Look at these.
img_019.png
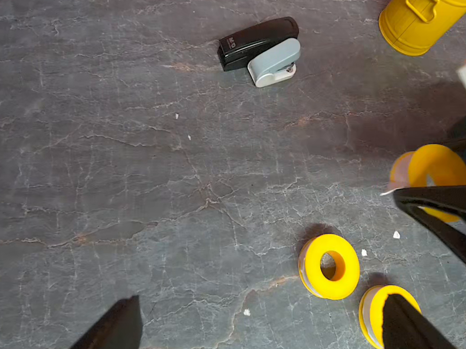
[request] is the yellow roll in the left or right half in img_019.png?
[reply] right
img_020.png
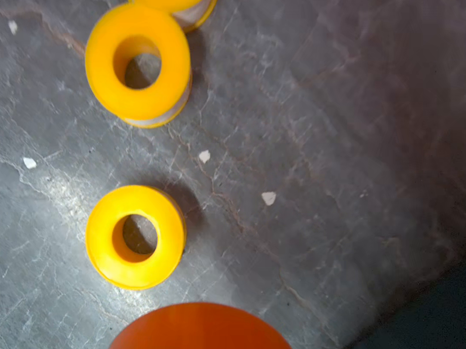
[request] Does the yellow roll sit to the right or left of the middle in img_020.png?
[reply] left
